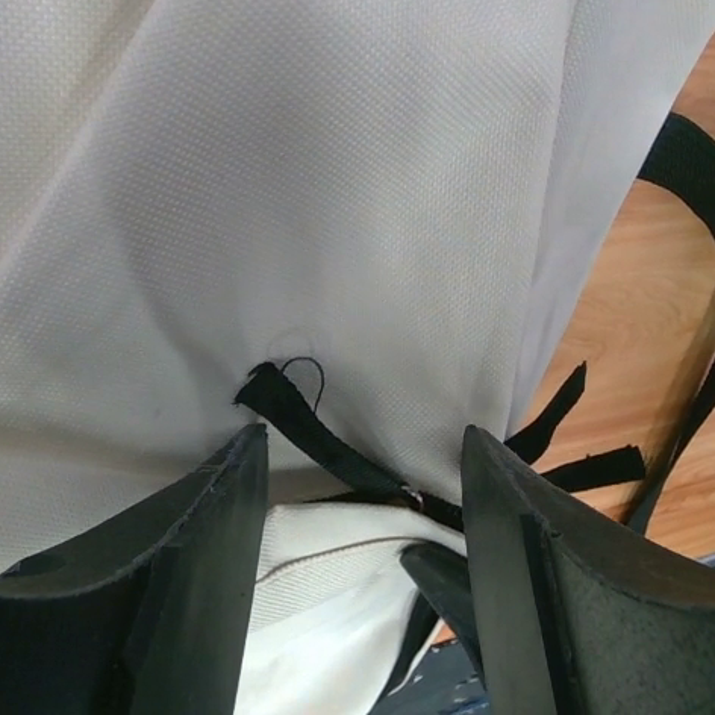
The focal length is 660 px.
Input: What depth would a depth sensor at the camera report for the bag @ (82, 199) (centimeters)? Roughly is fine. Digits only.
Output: 11
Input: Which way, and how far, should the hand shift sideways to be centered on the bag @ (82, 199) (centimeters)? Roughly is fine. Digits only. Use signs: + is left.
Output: 4
